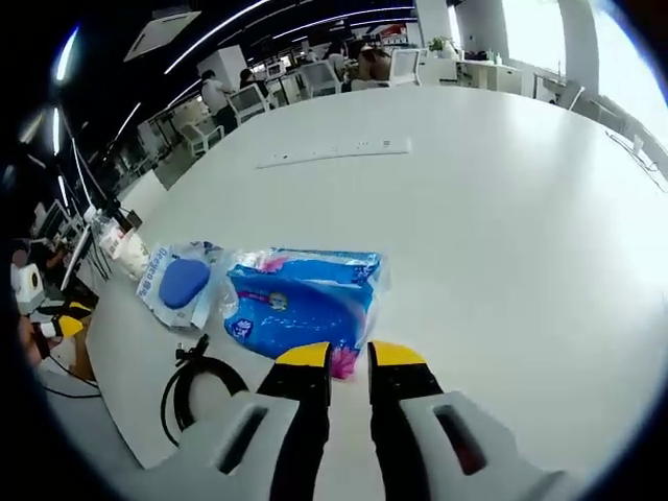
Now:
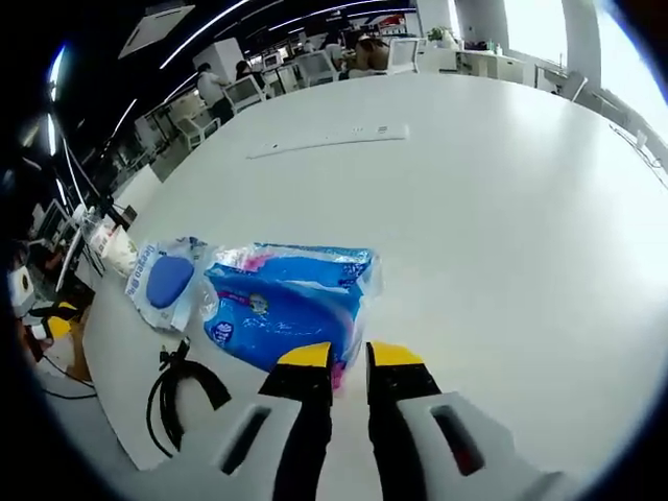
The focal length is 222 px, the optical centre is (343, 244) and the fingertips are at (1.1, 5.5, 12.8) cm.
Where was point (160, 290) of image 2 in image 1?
[174, 291]
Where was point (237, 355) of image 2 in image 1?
[257, 350]
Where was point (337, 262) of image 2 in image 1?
[349, 265]
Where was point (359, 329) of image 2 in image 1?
[371, 322]
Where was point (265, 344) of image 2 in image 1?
[284, 339]
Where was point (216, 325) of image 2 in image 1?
[236, 322]
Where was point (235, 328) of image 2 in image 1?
[254, 325]
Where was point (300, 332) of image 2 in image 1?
[318, 326]
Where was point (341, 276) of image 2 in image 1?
[353, 276]
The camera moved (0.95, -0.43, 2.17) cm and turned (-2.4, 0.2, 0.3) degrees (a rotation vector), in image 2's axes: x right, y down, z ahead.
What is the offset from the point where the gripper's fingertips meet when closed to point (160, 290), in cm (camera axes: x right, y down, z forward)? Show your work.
Match in image 1: (174, 291)
Lens distortion: too large to triangulate
Estimated depth ≈ 20.1 cm
Right of the camera ≈ -23.0 cm
Down from the camera ≈ 5.8 cm
Offset = (right, down, depth) − fingertips = (-23.0, 5.8, 20.1) − (1.1, 5.5, 12.8) = (-24.1, 0.3, 7.3) cm
If I closed now, would that point be between the fingertips? no
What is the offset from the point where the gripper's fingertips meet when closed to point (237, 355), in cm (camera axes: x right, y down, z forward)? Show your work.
Match in image 1: (257, 350)
Lens distortion: too large to triangulate
Estimated depth ≈ 14.2 cm
Right of the camera ≈ -8.3 cm
Down from the camera ≈ 8.6 cm
Offset = (right, down, depth) − fingertips = (-8.3, 8.6, 14.2) − (1.1, 5.5, 12.8) = (-9.4, 3.1, 1.4) cm
If I closed now, would that point be between the fingertips? no
